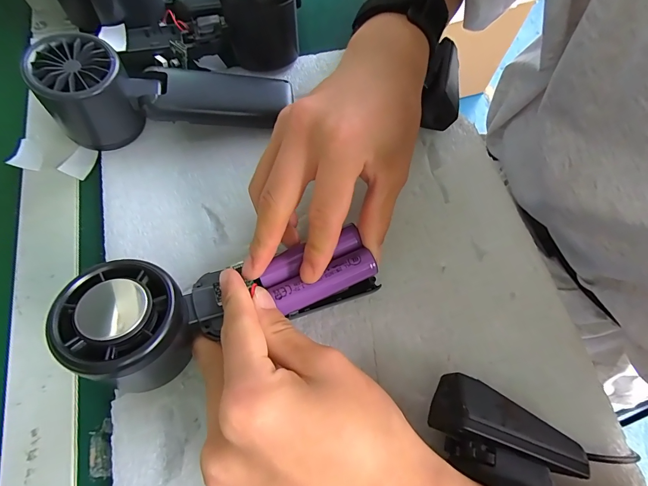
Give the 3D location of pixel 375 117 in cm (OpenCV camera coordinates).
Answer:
(2.5, -5.9, 16.2)

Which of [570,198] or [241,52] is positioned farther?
[241,52]

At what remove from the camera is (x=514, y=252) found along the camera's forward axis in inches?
9.13

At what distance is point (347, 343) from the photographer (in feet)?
0.69

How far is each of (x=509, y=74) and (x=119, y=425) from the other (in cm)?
39.7

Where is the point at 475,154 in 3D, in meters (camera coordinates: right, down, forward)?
(0.115, -0.067, 0.260)

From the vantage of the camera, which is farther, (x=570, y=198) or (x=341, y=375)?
(x=570, y=198)

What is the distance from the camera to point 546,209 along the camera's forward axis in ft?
0.83

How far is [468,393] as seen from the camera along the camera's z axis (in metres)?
0.17

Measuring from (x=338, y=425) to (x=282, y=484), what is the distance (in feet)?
0.09

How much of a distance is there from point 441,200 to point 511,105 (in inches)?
5.77

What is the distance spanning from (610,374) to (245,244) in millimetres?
361

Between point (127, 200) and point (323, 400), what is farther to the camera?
point (127, 200)

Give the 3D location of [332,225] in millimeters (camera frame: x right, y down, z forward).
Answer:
(4, -9, 173)

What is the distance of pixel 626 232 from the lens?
0.659 ft

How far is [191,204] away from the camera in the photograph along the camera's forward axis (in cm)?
24.2

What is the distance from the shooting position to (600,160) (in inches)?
8.71

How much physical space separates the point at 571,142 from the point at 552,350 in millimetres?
144

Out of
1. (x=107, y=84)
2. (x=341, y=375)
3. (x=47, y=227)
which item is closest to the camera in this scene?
(x=341, y=375)

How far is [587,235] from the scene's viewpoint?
231 mm

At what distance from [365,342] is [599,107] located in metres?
0.21

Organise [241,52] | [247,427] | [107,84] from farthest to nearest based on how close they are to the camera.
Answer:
1. [241,52]
2. [107,84]
3. [247,427]

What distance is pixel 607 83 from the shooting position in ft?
0.69
